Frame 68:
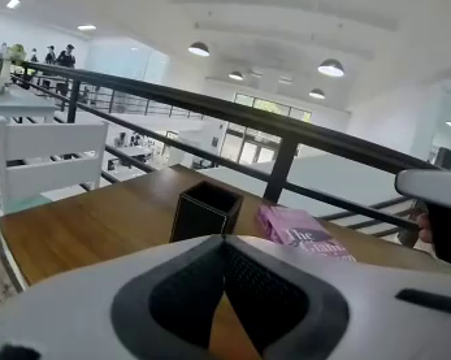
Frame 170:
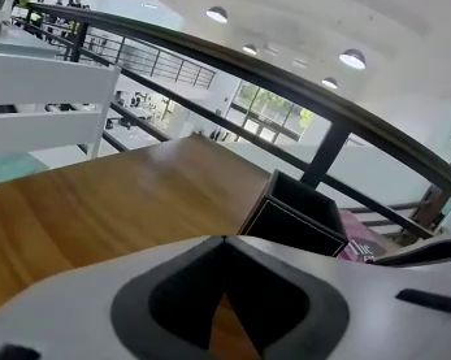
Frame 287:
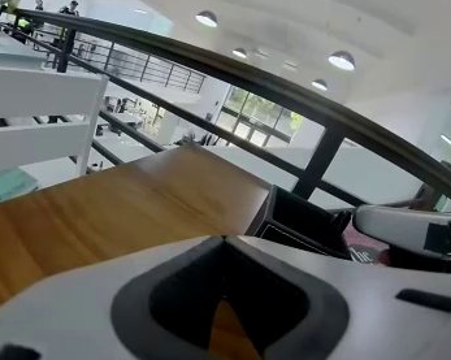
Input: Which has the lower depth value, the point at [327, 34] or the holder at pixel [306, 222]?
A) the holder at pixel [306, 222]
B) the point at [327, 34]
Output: A) the holder at pixel [306, 222]
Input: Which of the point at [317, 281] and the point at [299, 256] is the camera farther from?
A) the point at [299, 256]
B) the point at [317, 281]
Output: A) the point at [299, 256]
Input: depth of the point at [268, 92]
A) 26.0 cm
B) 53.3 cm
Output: B) 53.3 cm
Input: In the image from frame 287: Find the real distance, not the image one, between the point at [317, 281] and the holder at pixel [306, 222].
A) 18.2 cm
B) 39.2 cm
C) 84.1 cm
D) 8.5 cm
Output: A) 18.2 cm
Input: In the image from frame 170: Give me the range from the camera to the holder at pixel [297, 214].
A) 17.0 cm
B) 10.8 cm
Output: A) 17.0 cm
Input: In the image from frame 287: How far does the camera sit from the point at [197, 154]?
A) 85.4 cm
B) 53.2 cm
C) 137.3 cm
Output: B) 53.2 cm
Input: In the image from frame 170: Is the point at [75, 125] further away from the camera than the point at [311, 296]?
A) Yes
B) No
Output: A) Yes
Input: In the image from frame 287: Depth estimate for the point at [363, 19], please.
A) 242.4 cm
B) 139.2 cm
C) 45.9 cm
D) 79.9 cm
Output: A) 242.4 cm
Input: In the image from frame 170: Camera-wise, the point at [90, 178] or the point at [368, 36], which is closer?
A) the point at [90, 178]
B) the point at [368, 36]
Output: A) the point at [90, 178]
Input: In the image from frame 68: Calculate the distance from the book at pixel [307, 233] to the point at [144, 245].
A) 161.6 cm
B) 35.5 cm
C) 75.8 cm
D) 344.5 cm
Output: B) 35.5 cm
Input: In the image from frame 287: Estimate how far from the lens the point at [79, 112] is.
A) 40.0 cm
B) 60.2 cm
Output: A) 40.0 cm
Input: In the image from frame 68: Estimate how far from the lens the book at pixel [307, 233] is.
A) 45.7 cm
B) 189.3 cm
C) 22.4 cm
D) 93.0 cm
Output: A) 45.7 cm
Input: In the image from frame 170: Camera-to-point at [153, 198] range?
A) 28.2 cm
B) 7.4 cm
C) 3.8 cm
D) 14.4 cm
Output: A) 28.2 cm
